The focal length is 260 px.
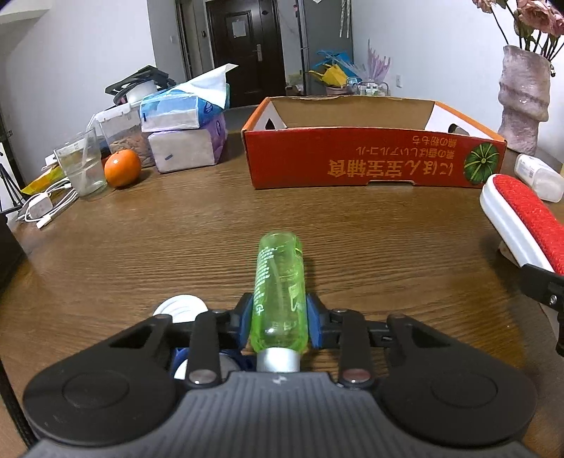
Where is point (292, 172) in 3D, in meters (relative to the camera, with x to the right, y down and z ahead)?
(0.012, -0.067, 0.278)

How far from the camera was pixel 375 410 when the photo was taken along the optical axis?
46 millimetres

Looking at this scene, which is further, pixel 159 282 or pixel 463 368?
pixel 159 282

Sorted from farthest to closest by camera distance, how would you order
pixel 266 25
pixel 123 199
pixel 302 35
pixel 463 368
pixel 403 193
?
pixel 266 25 > pixel 302 35 > pixel 123 199 > pixel 403 193 > pixel 463 368

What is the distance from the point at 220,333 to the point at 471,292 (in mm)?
177

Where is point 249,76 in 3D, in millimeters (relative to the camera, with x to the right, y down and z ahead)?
(-523, -2655, 3828)

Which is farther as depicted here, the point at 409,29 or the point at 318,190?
the point at 409,29

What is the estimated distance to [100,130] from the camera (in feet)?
1.164

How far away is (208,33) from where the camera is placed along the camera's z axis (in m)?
3.261

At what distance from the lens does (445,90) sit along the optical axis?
95.1 cm

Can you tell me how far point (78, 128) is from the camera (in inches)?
83.46

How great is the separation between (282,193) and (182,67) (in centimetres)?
328.4

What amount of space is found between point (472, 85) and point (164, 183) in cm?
117.4

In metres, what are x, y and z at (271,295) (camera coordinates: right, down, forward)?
(-0.005, 0.030, 0.131)

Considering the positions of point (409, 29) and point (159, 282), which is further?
point (409, 29)

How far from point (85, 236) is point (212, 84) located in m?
0.283

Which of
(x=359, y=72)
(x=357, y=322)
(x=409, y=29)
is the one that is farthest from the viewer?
(x=359, y=72)

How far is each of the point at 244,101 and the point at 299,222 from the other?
14.868ft

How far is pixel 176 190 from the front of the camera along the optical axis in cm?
32.1

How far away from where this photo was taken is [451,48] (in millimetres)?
788

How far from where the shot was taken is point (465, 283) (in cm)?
16.3

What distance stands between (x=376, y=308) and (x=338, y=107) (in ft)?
1.257

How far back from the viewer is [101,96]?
196.4cm
